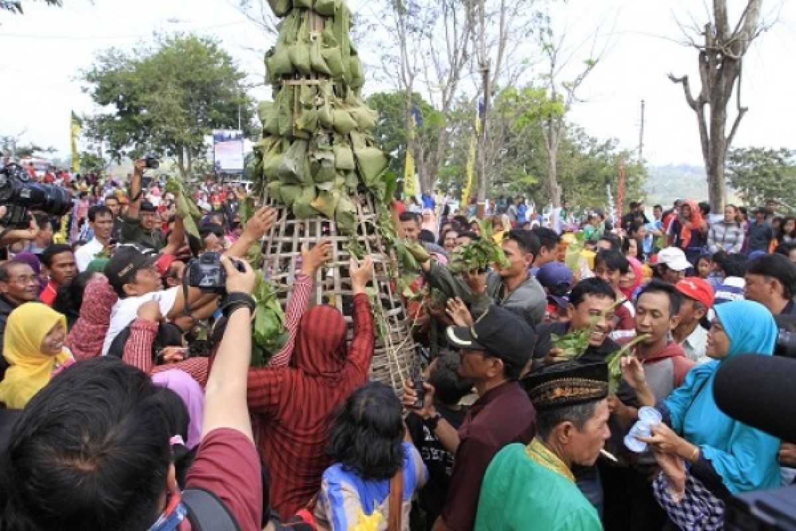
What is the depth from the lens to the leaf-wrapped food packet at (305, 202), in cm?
302.3
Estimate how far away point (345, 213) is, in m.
3.055
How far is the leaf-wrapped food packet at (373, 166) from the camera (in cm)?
313.3
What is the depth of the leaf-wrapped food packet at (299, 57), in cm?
295.5
